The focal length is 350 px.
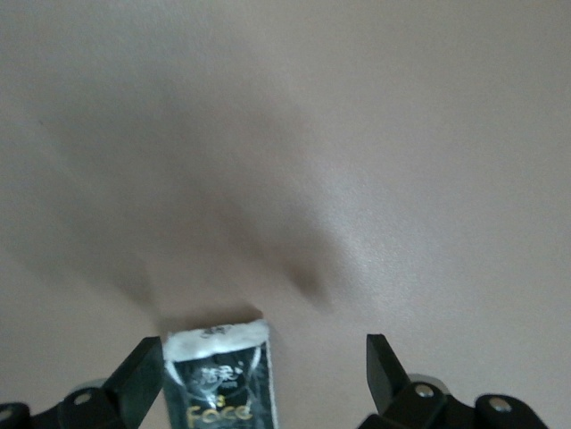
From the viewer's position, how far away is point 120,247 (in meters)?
0.180

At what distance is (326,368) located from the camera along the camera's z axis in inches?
7.72

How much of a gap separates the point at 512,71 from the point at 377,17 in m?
0.078

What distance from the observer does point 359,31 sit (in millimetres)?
173

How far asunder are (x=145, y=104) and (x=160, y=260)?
8.0 centimetres

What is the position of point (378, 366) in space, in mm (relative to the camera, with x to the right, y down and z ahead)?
(33, 55, 126)

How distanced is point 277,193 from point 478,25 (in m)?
0.135

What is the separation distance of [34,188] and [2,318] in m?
0.072

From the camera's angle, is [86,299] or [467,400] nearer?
[86,299]

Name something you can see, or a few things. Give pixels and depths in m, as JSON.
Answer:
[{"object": "black-and-silver foil wrapper", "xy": [220, 375], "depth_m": 0.163}]

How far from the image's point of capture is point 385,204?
186mm

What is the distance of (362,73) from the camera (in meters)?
0.176

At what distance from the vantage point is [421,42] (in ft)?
0.577

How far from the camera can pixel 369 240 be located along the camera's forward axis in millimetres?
188

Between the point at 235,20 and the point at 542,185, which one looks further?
the point at 542,185

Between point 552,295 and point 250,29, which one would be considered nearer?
point 250,29

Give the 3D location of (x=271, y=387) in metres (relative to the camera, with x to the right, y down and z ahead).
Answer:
(-0.008, 0.088, 0.177)

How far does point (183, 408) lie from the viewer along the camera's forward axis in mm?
164
